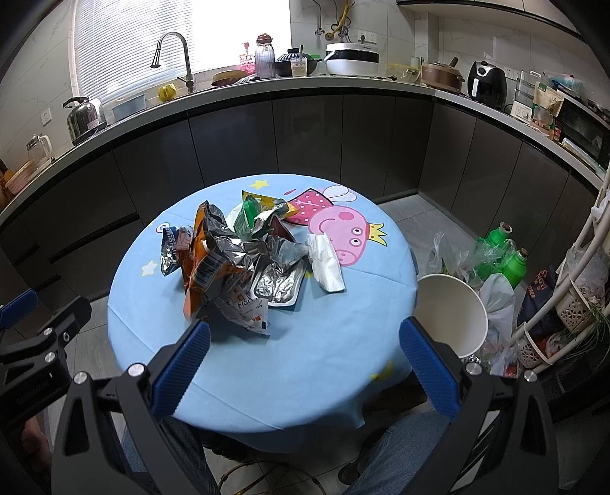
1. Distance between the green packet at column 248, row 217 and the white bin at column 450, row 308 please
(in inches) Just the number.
19.6
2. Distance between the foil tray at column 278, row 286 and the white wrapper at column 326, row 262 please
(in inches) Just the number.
3.1
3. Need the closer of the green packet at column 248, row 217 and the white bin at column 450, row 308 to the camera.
green packet
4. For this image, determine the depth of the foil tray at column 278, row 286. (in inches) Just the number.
12.7
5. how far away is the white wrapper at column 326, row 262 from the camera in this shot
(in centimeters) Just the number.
34.5
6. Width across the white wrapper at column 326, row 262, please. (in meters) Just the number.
0.043
